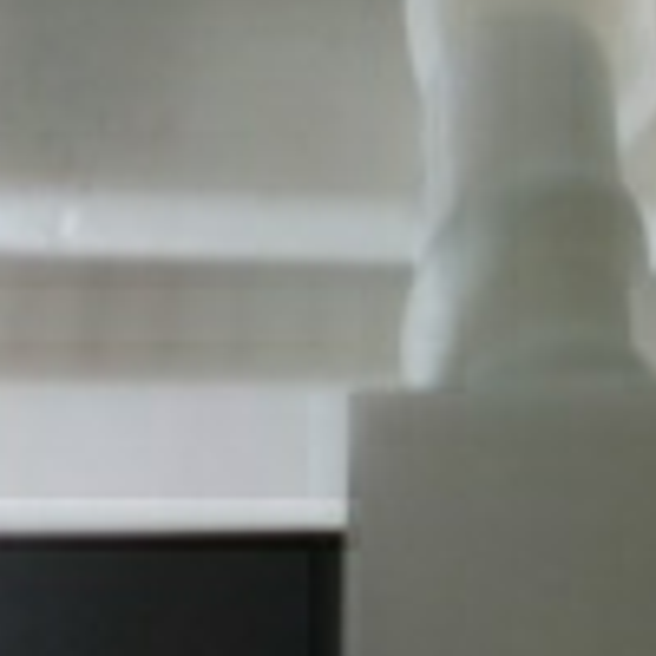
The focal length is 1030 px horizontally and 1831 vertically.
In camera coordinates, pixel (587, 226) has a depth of 8.4 cm.
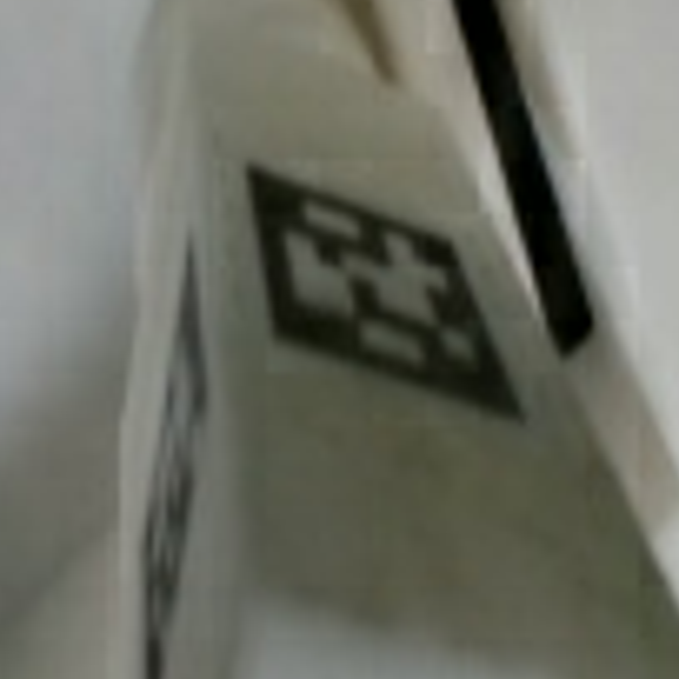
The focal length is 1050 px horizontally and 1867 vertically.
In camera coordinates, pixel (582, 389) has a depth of 16.0 cm.
